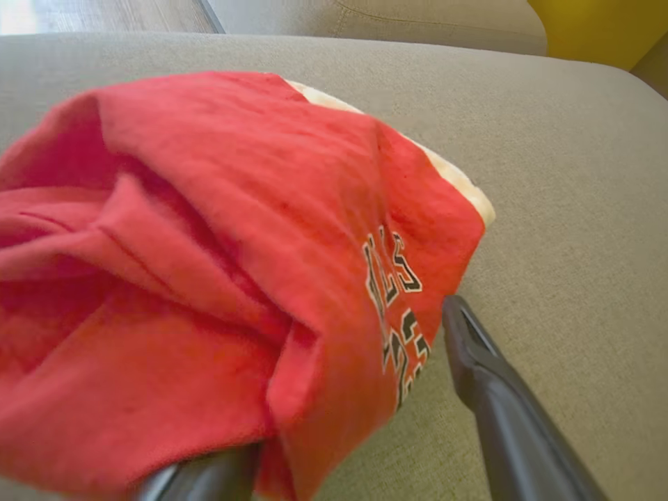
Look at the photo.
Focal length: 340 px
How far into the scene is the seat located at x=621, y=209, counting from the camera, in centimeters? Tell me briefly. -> The seat located at x=621, y=209 appears at a camera distance of 31.8 centimeters.
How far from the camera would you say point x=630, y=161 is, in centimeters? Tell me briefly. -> The camera is separated from point x=630, y=161 by 38.3 centimeters.
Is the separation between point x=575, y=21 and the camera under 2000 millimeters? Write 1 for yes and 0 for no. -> 1
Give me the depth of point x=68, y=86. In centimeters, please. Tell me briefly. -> The camera sees point x=68, y=86 at a depth of 24.2 centimeters.
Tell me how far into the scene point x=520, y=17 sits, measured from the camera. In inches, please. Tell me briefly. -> The distance from the camera to point x=520, y=17 is 24.2 inches.
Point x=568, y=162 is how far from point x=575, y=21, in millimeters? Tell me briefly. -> The distance from point x=575, y=21 to point x=568, y=162 is 541 millimeters.
